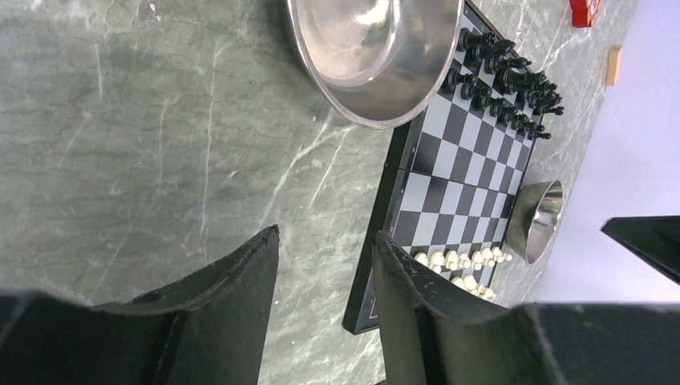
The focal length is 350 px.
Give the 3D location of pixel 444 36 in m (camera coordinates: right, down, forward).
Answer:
(0.070, -0.105, 0.229)

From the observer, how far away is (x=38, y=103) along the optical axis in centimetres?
12.7

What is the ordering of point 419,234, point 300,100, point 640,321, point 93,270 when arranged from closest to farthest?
point 640,321
point 93,270
point 300,100
point 419,234

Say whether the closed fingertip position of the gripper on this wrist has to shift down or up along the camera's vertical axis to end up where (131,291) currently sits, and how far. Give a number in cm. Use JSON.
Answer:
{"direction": "down", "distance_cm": 3.0}

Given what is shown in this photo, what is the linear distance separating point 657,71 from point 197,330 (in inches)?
38.00

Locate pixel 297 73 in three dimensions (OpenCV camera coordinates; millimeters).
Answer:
(-24, -70, 200)

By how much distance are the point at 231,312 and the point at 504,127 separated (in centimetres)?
37.1

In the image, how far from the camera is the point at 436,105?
0.276 m

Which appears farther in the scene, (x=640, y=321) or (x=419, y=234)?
(x=419, y=234)

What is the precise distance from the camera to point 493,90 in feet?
1.101

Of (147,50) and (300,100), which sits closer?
(147,50)

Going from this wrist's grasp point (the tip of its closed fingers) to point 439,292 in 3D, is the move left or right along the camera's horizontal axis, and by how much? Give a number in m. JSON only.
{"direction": "right", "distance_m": 0.030}

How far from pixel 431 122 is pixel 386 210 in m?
0.080

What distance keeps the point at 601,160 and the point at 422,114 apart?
2.294ft

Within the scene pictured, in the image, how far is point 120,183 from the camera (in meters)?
0.153

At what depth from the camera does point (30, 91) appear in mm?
125

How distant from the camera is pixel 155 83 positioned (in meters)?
0.152

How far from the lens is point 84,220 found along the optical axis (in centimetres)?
14.7

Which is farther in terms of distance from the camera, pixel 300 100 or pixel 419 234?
pixel 419 234

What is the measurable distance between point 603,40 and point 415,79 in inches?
23.62

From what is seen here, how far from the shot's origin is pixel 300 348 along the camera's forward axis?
0.267 metres

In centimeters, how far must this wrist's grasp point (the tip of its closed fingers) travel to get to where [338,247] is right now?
11.8

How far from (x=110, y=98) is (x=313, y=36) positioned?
109mm

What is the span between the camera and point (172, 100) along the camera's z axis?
0.158 m

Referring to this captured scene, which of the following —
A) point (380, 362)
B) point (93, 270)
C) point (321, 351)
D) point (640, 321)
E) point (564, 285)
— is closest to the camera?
point (640, 321)

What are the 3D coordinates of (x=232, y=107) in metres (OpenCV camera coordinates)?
(-0.055, -0.045, 0.179)

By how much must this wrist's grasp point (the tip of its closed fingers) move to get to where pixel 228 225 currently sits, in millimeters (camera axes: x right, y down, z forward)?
(-56, 0, 47)
